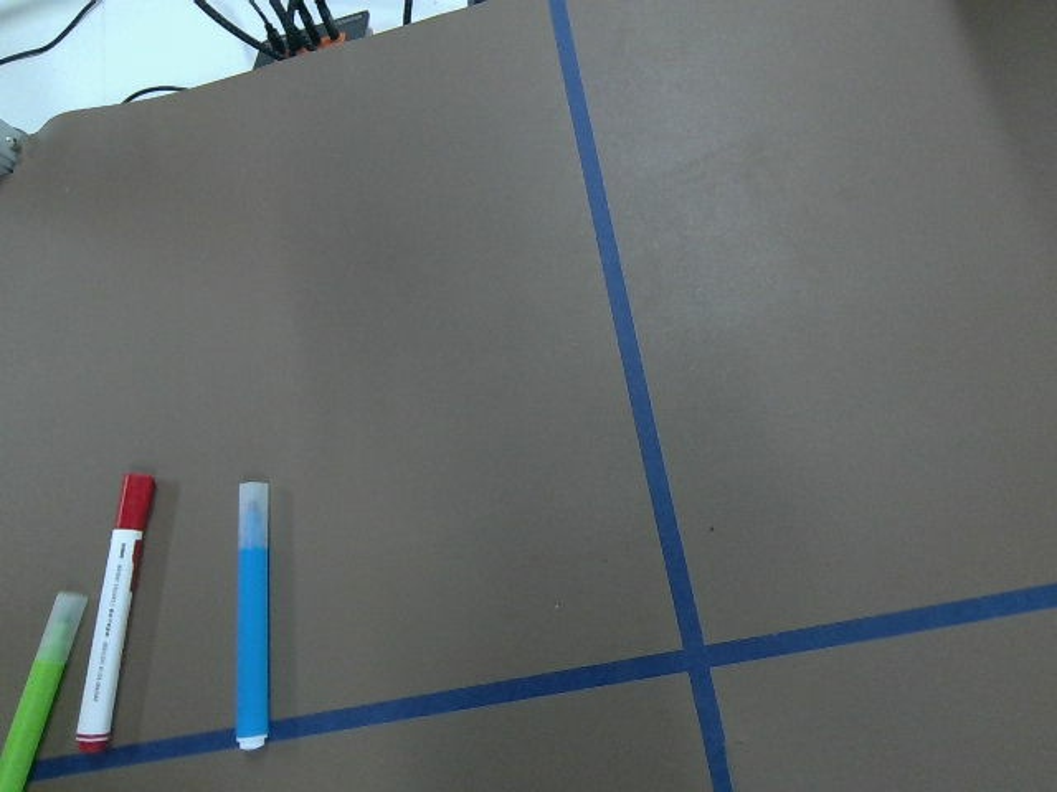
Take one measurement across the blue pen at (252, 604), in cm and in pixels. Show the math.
Real size ≈ 13.5 cm
Endpoints: (252, 482), (252, 749)
Apparent size = 749 − 482 = 267 px
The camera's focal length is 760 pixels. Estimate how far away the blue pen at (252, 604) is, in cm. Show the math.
Depth = focal length × real size ÷ apparent size = 760 × 13.5 ÷ 267 = 38.4 cm
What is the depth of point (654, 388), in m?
0.398
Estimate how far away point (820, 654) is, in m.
0.352
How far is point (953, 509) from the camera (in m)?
0.358
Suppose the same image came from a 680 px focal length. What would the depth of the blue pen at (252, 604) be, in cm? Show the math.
Depth = focal length × real size ÷ apparent size = 680 × 13.5 ÷ 267 = 34.4 cm
